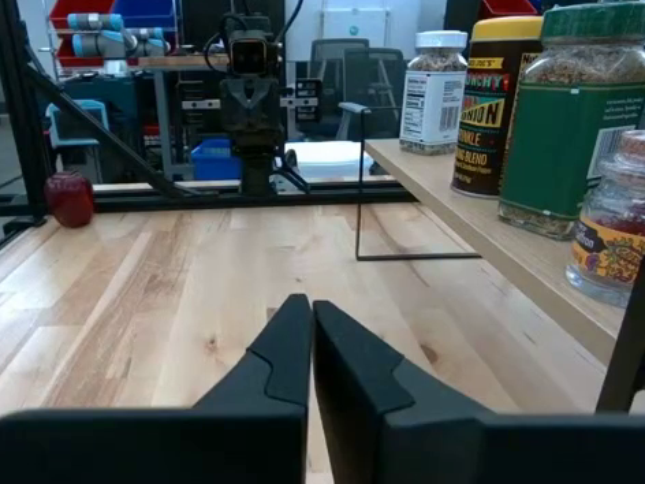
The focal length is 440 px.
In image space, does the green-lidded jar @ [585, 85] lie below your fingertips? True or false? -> false
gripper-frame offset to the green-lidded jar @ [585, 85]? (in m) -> right by 0.131 m; up by 0.052 m; forward by 0.113 m
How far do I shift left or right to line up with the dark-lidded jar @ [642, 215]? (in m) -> right by 0.119 m
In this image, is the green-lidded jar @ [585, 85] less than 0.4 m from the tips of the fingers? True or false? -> true
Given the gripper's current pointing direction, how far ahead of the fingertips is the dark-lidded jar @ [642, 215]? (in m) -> 0.050 m
